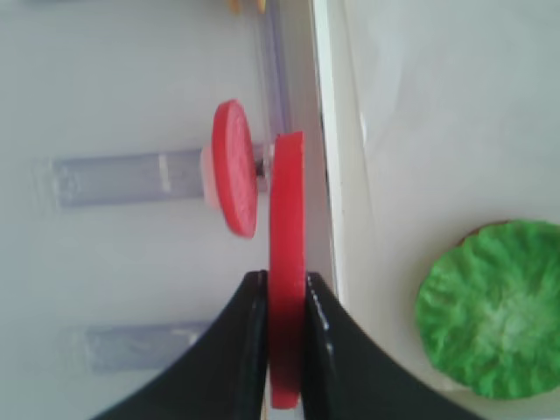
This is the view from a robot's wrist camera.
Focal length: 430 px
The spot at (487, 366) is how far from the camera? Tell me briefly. I'd estimate 276mm.
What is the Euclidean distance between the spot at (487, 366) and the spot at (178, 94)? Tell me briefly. Roughly 267mm in a straight line.
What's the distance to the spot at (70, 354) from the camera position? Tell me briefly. 327mm or so.
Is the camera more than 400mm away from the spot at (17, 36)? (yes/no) no
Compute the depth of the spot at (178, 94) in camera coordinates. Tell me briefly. About 288mm.
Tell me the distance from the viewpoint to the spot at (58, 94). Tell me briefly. Depth: 297mm.
